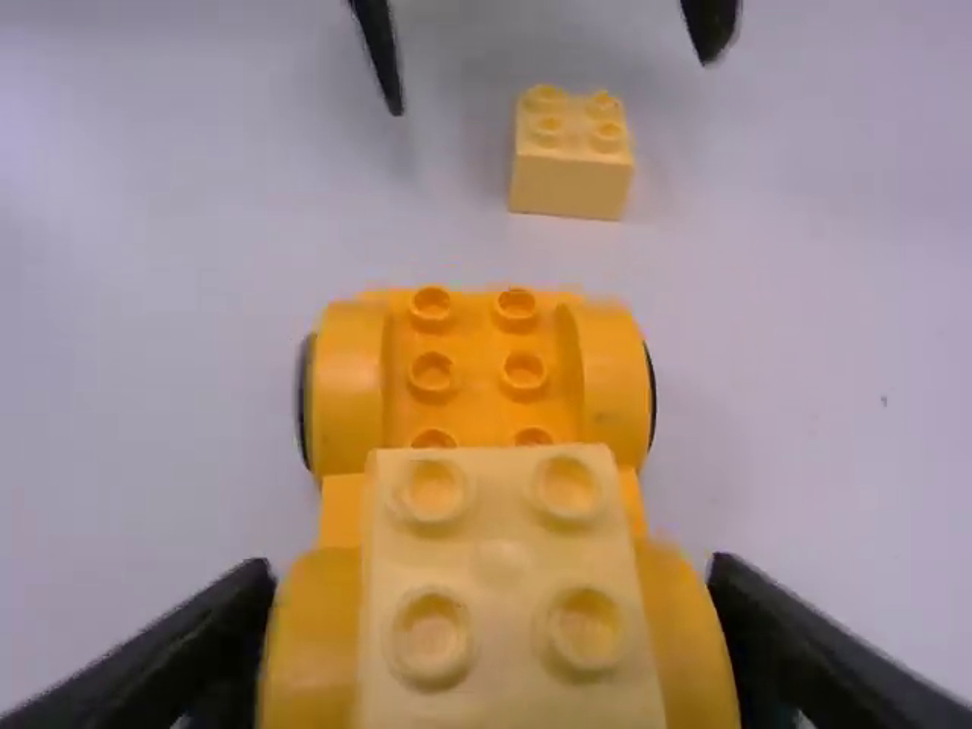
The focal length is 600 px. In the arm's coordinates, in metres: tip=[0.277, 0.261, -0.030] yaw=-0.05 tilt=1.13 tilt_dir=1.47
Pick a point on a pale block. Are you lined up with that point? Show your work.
Pale block: pixel (509, 583)
Where the gripper would land if lowered vertically: (492, 589)
Error right in the picture ≈ -0.002 m
Error up in the picture ≈ -0.009 m
Picture right, in the arm's axes = (cos(yaw), sin(yaw)) = (cos(-0.05), sin(-0.05)) = (0.999, -0.050)
Picture up, in the arm's axes = (-sin(yaw), cos(yaw)) = (0.050, 0.999)
Move = error right * picture right + error up * picture up = -0.002 * (0.999, -0.050) + (-0.009) * (0.050, 0.999) = (-0.002, -0.009) m
New position = tip + move = (0.277, 0.261) + (-0.002, -0.009) = (0.275, 0.252) m
Length of the move = sqrt((-0.002)^2 + (-0.009)^2) = 0.009 m
Lined up (within 0.02 m)? 0.009 < 0.02, so yes
